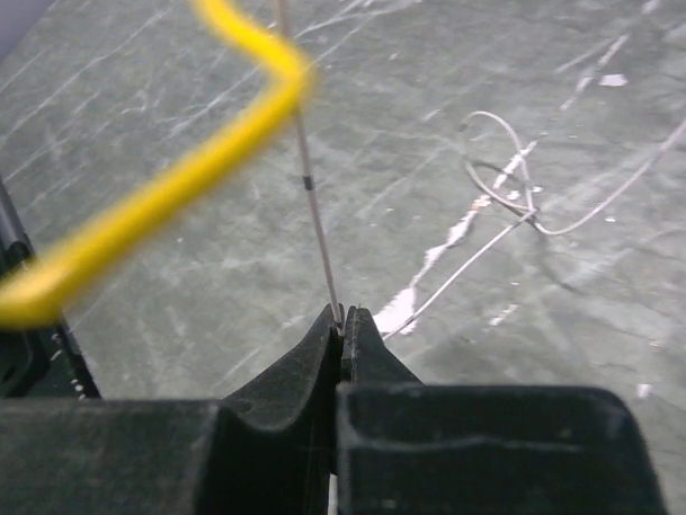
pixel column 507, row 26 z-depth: 22 cm
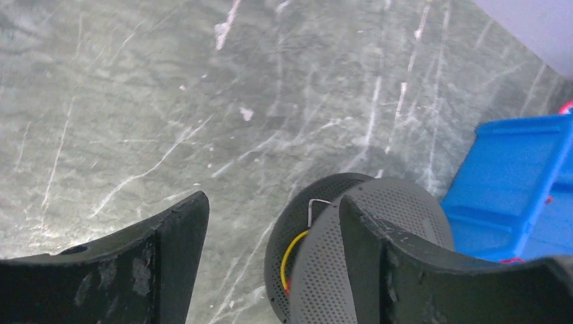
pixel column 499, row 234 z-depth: 30 cm
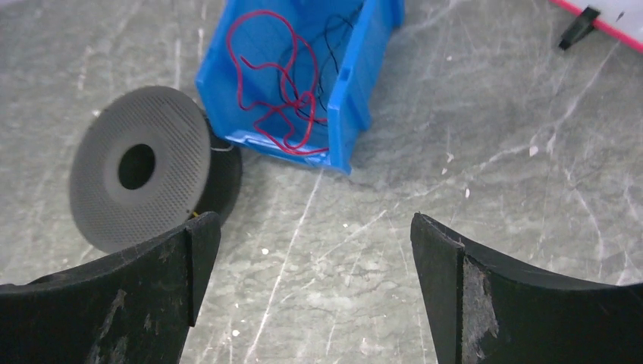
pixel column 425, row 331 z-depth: 31 cm
